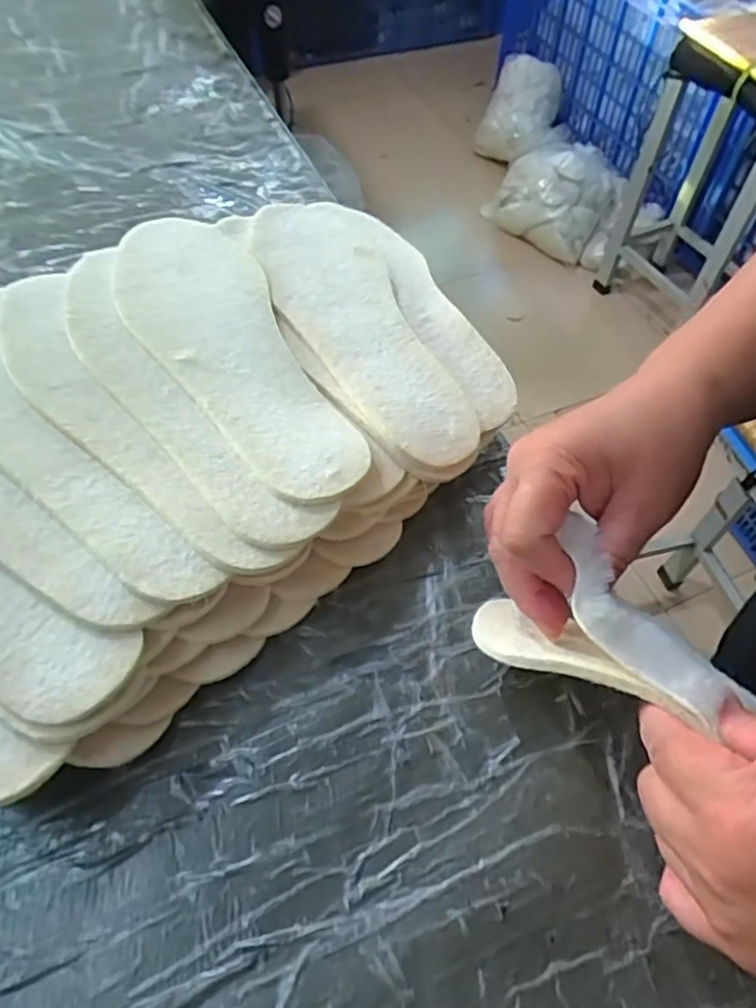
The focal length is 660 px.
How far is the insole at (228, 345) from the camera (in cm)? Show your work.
Edge pixels: (135, 229), (356, 484)
True size ≈ 19.6 cm
Size in pixels = sqrt((356 - 135)^2 + (484 - 229)^2) = 337 px
Depth = focal length * true size / size in pixels = 660 * 19.6 / 337 = 38.4 cm
